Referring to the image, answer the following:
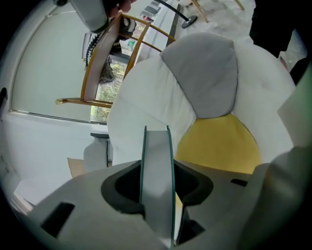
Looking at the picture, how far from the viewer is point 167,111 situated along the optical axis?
11.82 inches

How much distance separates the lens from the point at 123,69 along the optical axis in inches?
24.99

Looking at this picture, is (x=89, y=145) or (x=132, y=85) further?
(x=89, y=145)

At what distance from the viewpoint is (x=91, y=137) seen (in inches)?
21.92

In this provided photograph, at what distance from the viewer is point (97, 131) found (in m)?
0.57

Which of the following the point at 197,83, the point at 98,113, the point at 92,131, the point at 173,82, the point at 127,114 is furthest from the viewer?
the point at 98,113

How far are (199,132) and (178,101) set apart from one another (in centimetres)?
14.7

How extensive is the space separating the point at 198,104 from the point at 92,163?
95.8cm

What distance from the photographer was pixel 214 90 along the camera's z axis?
0.19m

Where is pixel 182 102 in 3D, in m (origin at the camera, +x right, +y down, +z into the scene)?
(0.109, -0.092, 0.285)

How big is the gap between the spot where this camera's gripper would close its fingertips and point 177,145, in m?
0.24

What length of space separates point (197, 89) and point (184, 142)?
22.0 cm

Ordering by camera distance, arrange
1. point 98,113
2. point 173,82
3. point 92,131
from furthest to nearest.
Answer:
point 98,113 → point 92,131 → point 173,82

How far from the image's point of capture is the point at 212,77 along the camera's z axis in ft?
0.57

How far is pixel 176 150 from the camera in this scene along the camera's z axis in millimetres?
330

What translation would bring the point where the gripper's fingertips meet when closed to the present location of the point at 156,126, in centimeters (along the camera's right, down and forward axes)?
(-0.7, -4.5, 20.1)

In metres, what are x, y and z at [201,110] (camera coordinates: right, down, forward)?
(0.176, -0.056, 0.258)

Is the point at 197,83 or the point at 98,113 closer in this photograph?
the point at 197,83

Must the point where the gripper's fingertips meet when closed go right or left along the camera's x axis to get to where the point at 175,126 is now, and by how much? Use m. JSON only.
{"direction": "right", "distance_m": 0.081}

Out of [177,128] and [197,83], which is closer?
[197,83]

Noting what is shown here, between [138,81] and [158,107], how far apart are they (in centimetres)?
13.9

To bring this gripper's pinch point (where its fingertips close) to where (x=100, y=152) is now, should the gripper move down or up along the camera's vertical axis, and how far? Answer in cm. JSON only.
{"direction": "down", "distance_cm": 21.7}

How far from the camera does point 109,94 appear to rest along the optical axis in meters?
0.64

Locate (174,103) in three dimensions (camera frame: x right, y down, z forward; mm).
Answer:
(73, -88, 289)

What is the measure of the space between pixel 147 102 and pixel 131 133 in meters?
0.15

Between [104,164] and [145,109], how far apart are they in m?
0.72

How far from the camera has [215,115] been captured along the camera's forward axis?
216 mm
